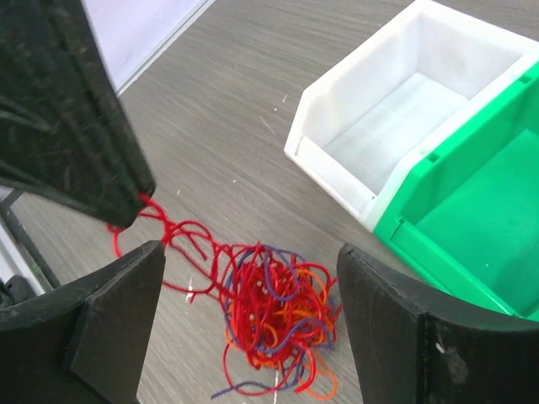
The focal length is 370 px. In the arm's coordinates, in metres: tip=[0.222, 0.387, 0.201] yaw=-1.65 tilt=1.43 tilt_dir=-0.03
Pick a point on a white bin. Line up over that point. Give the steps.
White bin: pixel (402, 93)
Spot straight below the gripper: (313, 326)
Offset right in the image ~ 0.109 m
Offset up in the image ~ 0.235 m
Image right, in the arm's axes = (cos(yaw), sin(yaw)) = (cos(-1.65), sin(-1.65)) = (-0.079, -0.997)
Image up, in the arm's axes = (-sin(yaw), cos(yaw)) = (0.997, -0.079)
Move = offset right * image right + offset up * image up = 0.109 * (-0.079, -0.997) + 0.235 * (0.997, -0.079) = (0.226, -0.127) m
Goal = tip + move = (0.222, 0.387) + (0.226, -0.127) = (0.448, 0.260) m
Length of the move = sqrt(0.226**2 + (-0.127)**2) = 0.259 m
Lined up to begin with (within 0.02 m)? 0.259 >= 0.02, so no
